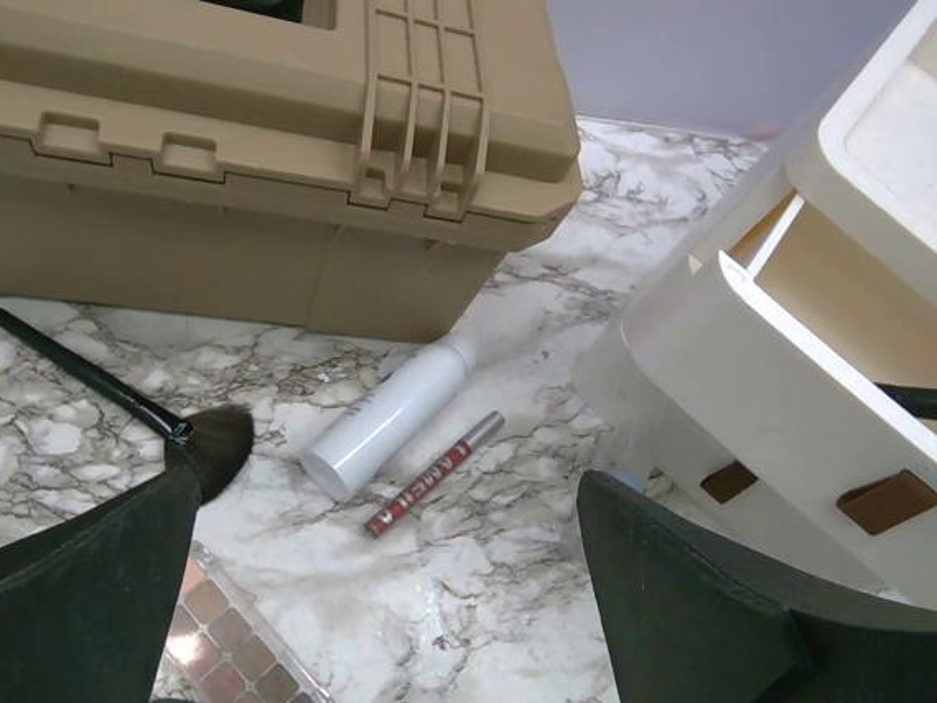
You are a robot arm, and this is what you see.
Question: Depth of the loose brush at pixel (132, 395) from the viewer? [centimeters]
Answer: 40.8 cm

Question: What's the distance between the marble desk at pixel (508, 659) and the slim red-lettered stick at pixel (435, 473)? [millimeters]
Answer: 129 mm

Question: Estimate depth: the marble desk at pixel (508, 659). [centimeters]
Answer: 41.4 cm

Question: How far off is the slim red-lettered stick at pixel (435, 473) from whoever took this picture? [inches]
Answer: 17.5 in

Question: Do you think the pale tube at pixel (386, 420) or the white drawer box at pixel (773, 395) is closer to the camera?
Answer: The white drawer box

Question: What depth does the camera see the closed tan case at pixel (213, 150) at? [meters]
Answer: 0.293 m

